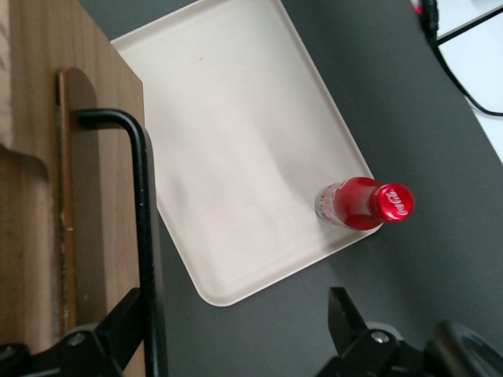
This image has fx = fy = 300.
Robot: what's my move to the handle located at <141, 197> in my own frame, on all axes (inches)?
left: 1.6, up: 2.0 and back: 0.4

